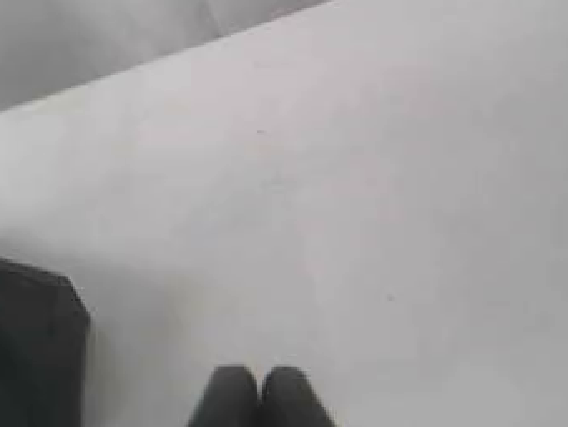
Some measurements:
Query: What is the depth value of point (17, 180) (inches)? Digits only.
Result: 22.0
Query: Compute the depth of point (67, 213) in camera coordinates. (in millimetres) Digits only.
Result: 507
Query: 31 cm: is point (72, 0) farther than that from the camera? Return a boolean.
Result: True
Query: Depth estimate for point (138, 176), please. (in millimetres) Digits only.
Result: 522
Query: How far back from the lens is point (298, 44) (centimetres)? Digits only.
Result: 63.0
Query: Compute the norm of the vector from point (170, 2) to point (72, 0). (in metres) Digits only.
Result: 0.089
